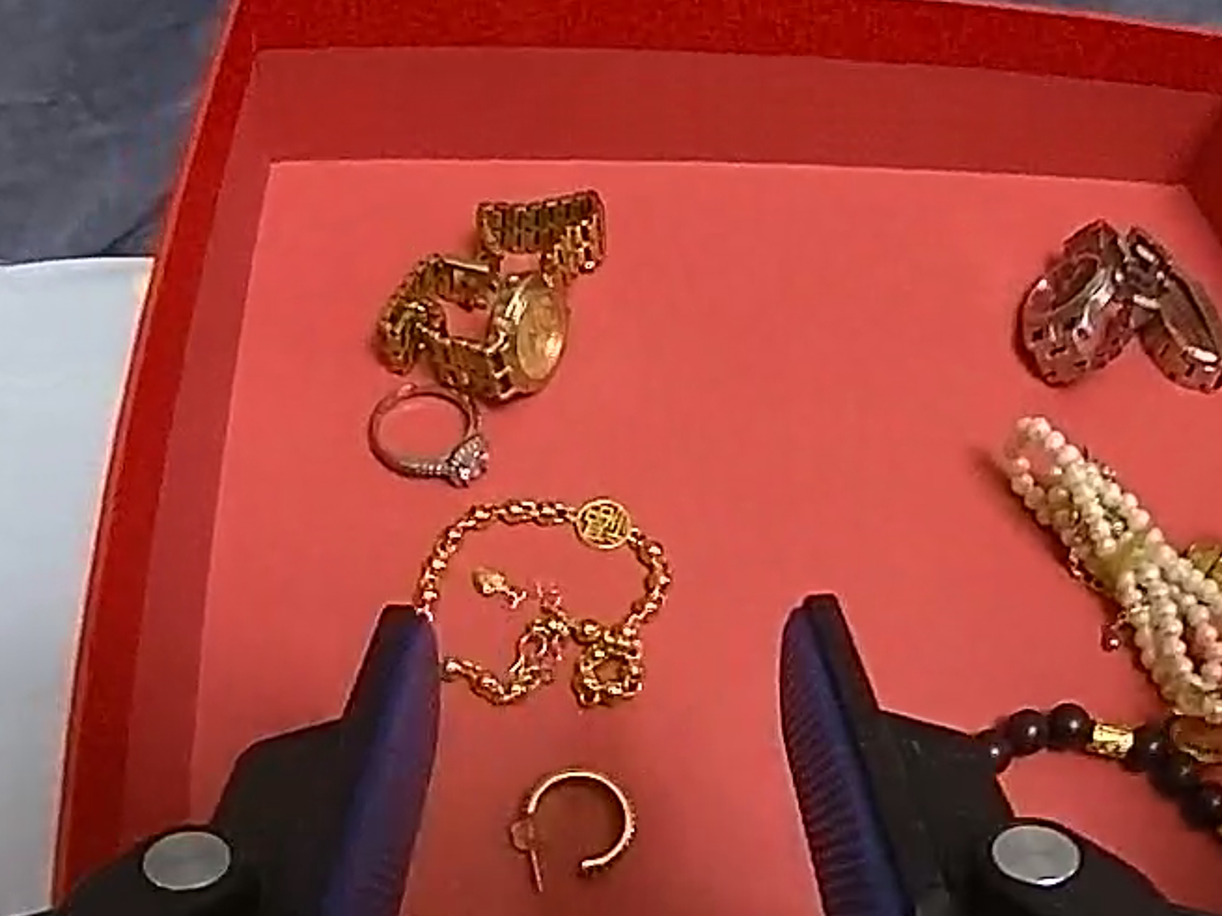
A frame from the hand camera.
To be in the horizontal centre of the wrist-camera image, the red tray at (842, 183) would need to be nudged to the left.
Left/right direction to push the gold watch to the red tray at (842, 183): right.
